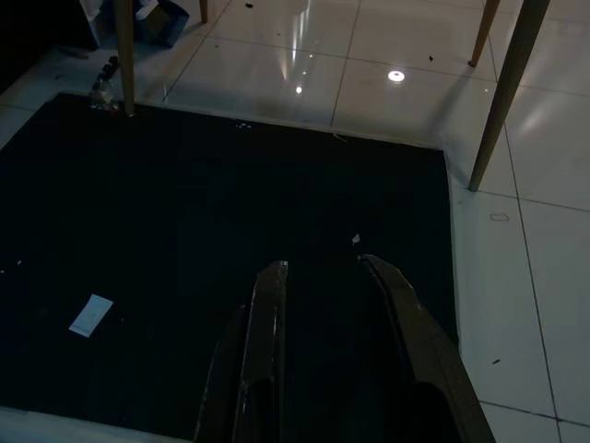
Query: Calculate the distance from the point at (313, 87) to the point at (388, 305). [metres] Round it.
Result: 1.27
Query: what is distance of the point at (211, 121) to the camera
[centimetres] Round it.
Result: 114
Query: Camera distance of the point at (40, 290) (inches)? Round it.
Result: 32
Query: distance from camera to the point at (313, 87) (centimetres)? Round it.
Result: 126
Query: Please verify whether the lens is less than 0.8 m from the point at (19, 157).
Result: No
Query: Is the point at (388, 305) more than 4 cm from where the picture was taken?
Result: Yes
